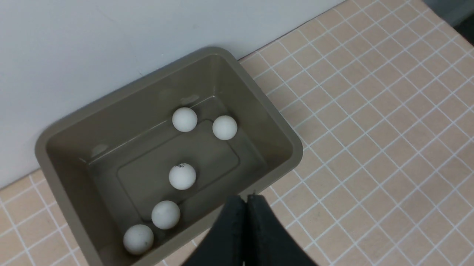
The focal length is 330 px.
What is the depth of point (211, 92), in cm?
57.6
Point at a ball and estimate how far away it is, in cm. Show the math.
Pixel: (185, 117)
Edge pixels: (175, 110), (193, 128)
Size in the image = sqrt((193 - 175)**2 + (128 - 110)**2) = 25 px
Physical size ~ 3.9 cm
Distance = focal length * physical size / size in the image = 330 * 3.9 / 25 = 51.5 cm
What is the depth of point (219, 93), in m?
0.57
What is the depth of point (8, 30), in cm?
30.9
